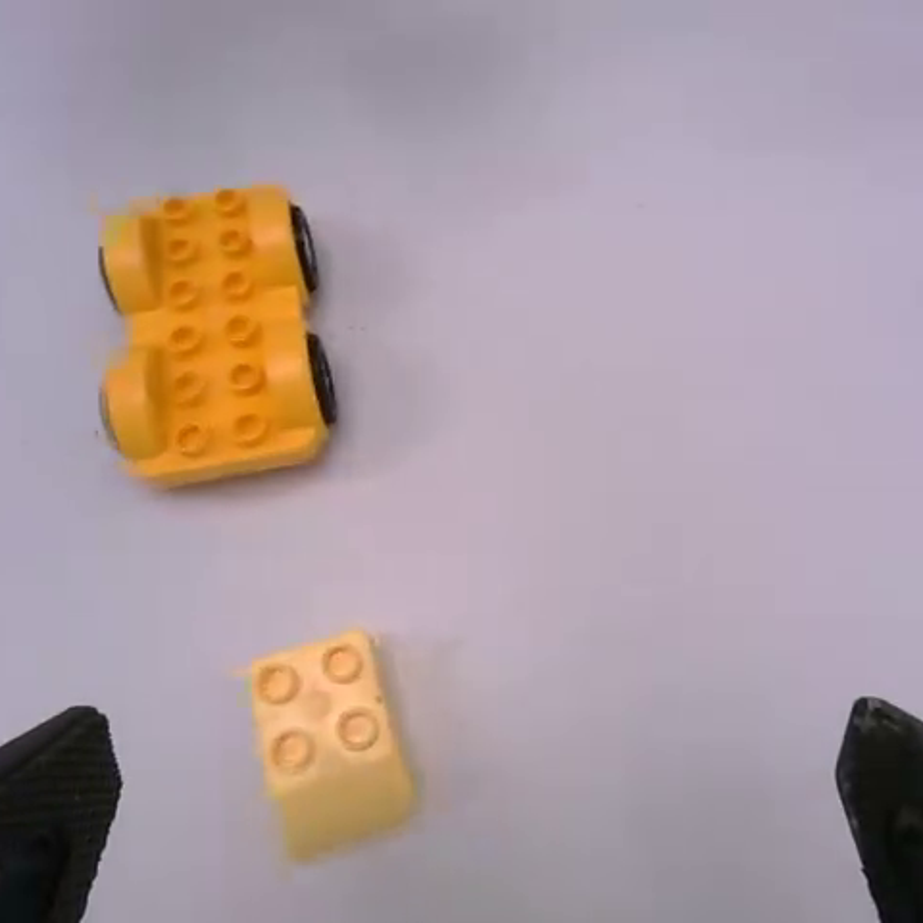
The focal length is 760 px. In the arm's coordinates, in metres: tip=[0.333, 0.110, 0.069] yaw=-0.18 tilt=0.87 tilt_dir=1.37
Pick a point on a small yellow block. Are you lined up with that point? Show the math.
Small yellow block: at (341, 787)
Spot straight below the gripper: (470, 774)
Gap right in the image ≈ -0.030 m
Gap up in the image ≈ -0.003 m
Image right, in the arm's axes = (cos(yaw), sin(yaw)) = (cos(-0.18), sin(-0.18)) = (0.984, -0.179)
Image up, in the arm's axes = (-sin(yaw), cos(yaw)) = (0.179, 0.984)
Move = gap right * image right + gap up * image up = -0.030 * (0.984, -0.179) + (-0.003) * (0.179, 0.984) = (-0.030, 0.002) m
New position = tip + move = (0.333, 0.110) + (-0.030, 0.002) = (0.303, 0.112) m
Distance to move = sqrt((-0.030)^2 + 0.002^2) = 0.030 m
Lined up (within 0.02 m)? 0.030 >= 0.02, so no
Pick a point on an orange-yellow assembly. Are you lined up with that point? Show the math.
Orange-yellow assembly: at (218, 389)
Spot straight below the gripper: (470, 774)
Gap right in the image ≈ -0.071 m
Gap up in the image ≈ 0.100 m
Image right, in the arm's axes = (cos(yaw), sin(yaw)) = (cos(-0.18), sin(-0.18)) = (0.984, -0.179)
Image up, in the arm's axes = (-sin(yaw), cos(yaw)) = (0.179, 0.984)
Move = gap right * image right + gap up * image up = -0.071 * (0.984, -0.179) + 0.100 * (0.179, 0.984) = (-0.052, 0.111) m
New position = tip + move = (0.333, 0.110) + (-0.052, 0.111) = (0.281, 0.221) m
Distance to move = sqrt((-0.052)^2 + 0.111^2) = 0.123 m
Lined up (within 0.02 m)? 0.123 >= 0.02, so no
